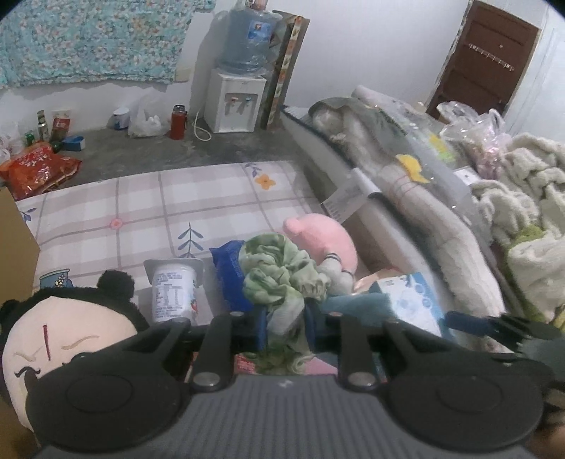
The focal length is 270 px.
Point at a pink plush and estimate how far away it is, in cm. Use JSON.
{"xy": [316, 233], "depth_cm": 28.9}
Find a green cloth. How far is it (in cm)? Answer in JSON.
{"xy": [281, 274], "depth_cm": 13.9}
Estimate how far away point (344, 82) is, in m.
1.69
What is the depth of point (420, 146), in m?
0.41
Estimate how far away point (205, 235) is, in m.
0.35
